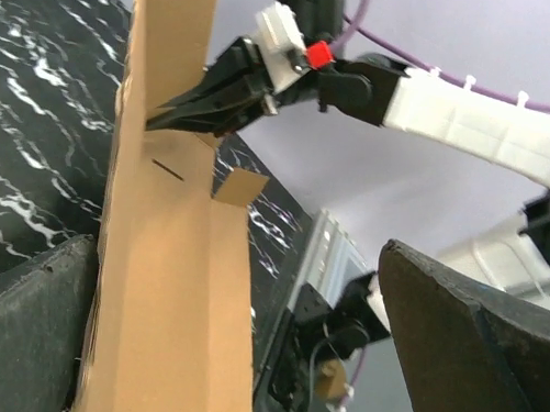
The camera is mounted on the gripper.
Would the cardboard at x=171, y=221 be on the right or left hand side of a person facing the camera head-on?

right

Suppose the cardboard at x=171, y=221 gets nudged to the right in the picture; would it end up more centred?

yes

